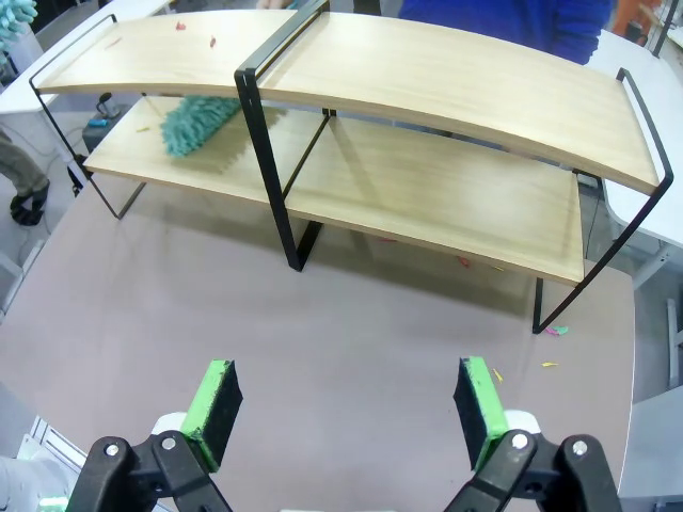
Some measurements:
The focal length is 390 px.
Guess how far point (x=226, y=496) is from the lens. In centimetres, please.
45.2
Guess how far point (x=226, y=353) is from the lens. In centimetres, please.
55.8
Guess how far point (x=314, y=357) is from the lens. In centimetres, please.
55.1
